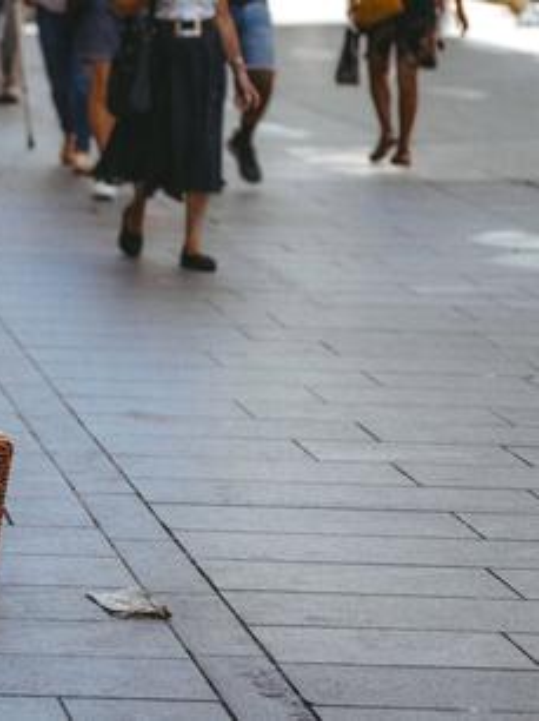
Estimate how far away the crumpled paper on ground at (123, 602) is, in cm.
862.3
